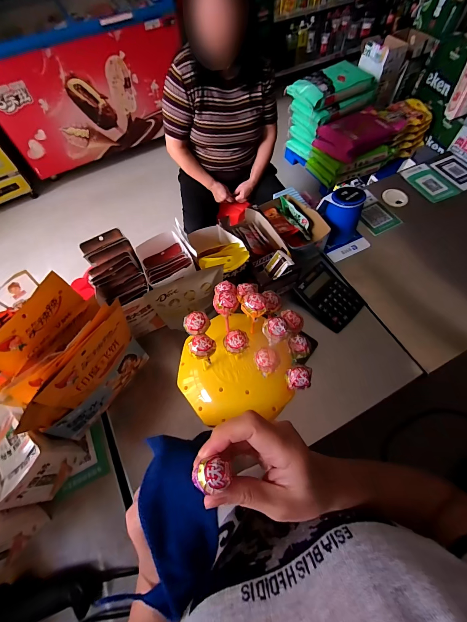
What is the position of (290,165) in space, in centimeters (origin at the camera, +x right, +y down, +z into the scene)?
(48.0, -123.3, 232.3)

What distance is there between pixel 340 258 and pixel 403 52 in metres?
2.31

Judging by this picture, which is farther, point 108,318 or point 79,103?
point 79,103

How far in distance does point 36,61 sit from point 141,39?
65.0 cm

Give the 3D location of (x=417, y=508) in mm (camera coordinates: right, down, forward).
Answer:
(183, 197, 273)

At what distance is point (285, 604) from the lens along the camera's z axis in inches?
7.69

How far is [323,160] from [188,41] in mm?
1340

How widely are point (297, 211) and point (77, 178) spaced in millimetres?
2178

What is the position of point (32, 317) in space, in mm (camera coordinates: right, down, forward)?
(-279, 9, 379)

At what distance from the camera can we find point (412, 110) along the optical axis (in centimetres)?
212.3

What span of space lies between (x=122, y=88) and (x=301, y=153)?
1350 millimetres

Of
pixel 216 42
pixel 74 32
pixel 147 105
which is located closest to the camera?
pixel 216 42

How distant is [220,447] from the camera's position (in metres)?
0.19

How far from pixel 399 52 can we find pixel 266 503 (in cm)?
287.4

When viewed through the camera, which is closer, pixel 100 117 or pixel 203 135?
pixel 203 135

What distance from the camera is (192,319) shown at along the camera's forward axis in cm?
26.1

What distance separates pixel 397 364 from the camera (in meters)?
0.57

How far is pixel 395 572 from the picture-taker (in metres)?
0.19

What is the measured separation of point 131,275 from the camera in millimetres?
555

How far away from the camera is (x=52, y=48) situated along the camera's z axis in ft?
5.08

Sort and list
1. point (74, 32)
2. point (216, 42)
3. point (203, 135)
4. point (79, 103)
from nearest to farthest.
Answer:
point (216, 42) < point (203, 135) < point (74, 32) < point (79, 103)

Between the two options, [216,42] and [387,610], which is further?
[216,42]

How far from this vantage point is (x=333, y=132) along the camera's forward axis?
180.0 cm
